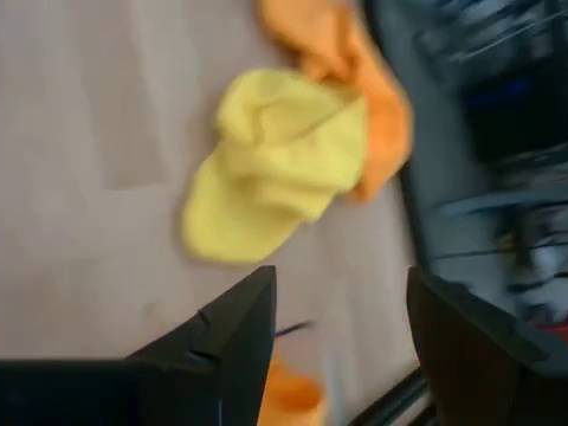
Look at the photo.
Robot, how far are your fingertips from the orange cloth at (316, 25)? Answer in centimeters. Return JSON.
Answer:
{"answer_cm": 38.3}
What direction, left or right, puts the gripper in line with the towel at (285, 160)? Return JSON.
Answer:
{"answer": "left"}
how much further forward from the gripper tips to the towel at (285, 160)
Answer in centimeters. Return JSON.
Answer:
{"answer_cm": 21.2}
